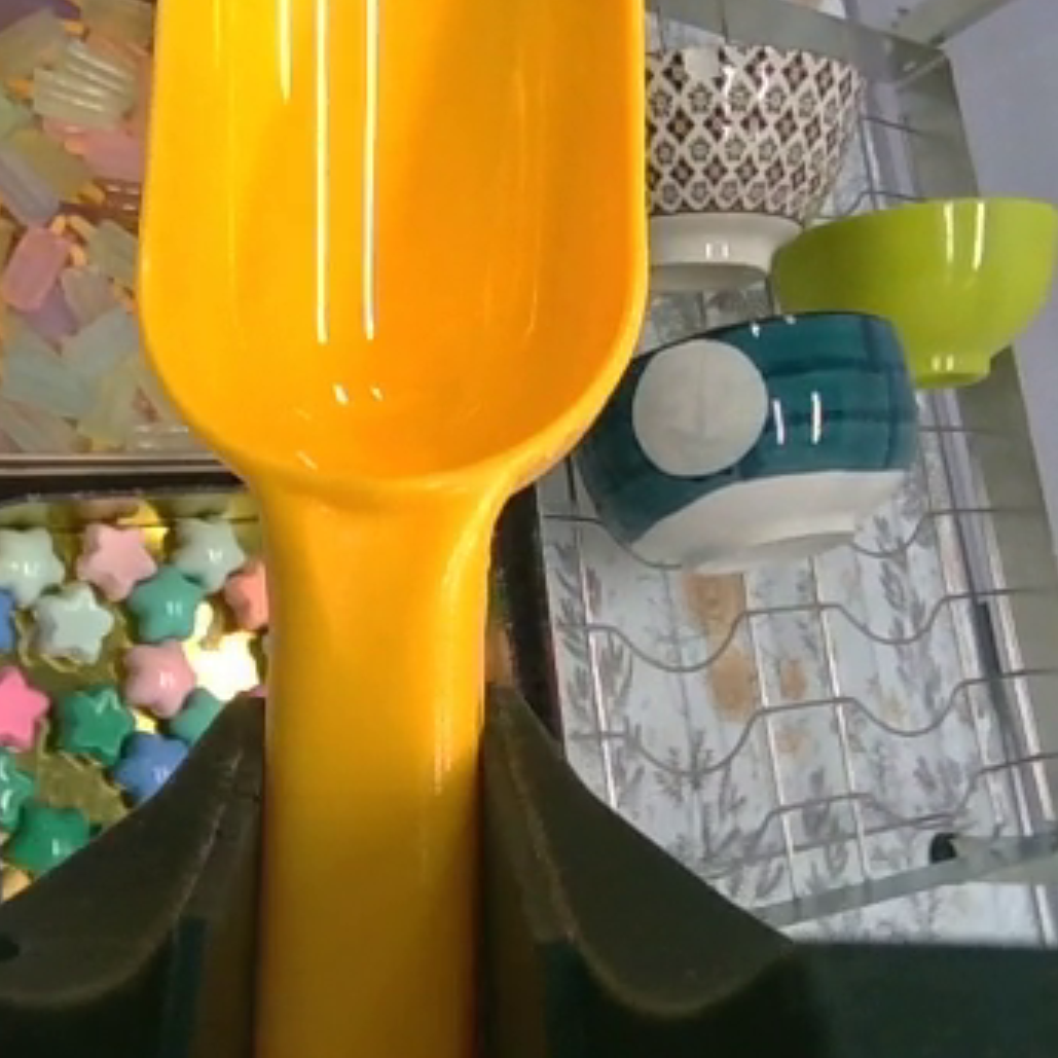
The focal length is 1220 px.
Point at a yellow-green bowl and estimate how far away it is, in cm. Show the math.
Pixel: (957, 272)
Endpoints: (775, 293), (1047, 293)
Span in pixels = 1047 - 775 = 272 px
Real span ≈ 10.1 cm
Distance from the camera = focal length × real span / span in pixels = 1220 × 10.1 / 272 = 45.3 cm
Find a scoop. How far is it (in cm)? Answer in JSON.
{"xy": [396, 248], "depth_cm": 14.6}
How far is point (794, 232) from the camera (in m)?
0.418
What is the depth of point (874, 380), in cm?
37.0
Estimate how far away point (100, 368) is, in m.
0.378
